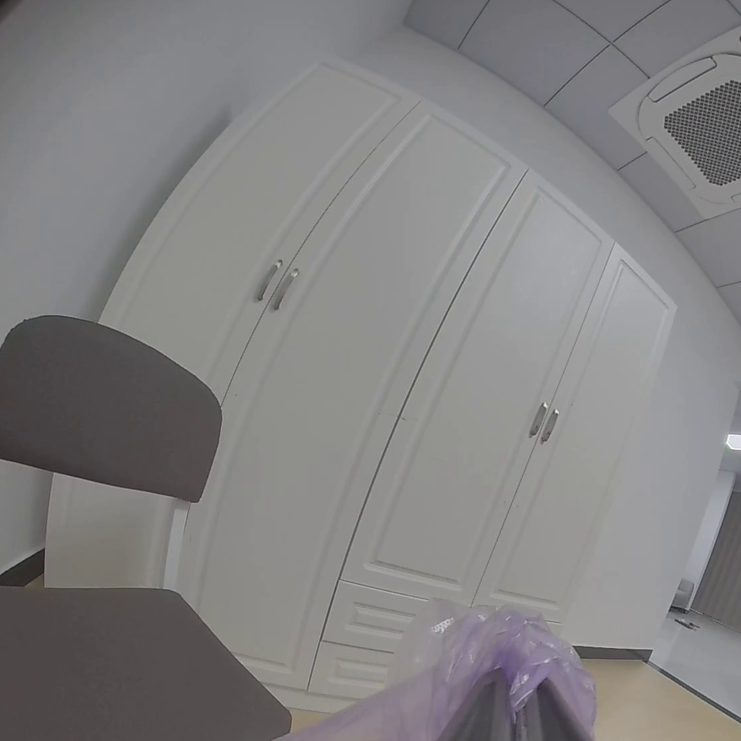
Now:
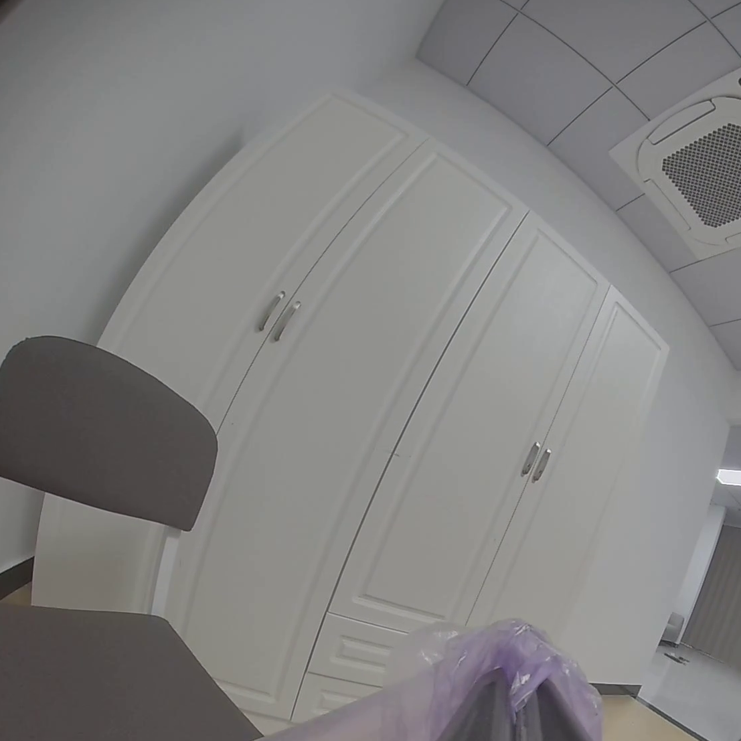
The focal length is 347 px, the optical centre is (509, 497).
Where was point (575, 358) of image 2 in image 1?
[581, 317]
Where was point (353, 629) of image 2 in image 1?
[366, 596]
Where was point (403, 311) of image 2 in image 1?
[403, 274]
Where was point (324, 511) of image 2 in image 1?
[333, 478]
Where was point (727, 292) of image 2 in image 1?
[735, 252]
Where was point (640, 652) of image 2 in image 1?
[651, 617]
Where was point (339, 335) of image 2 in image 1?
[339, 301]
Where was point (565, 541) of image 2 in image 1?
[575, 503]
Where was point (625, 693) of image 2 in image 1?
[636, 658]
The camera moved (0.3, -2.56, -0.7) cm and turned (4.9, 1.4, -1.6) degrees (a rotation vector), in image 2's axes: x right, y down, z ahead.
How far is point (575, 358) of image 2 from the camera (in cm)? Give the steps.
Same point in image 1: (581, 317)
Lens distortion: too large to triangulate
Estimated depth ≈ 108.8 cm
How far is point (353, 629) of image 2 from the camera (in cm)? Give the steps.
Same point in image 1: (366, 596)
Lens distortion: too large to triangulate
Estimated depth ≈ 83.5 cm
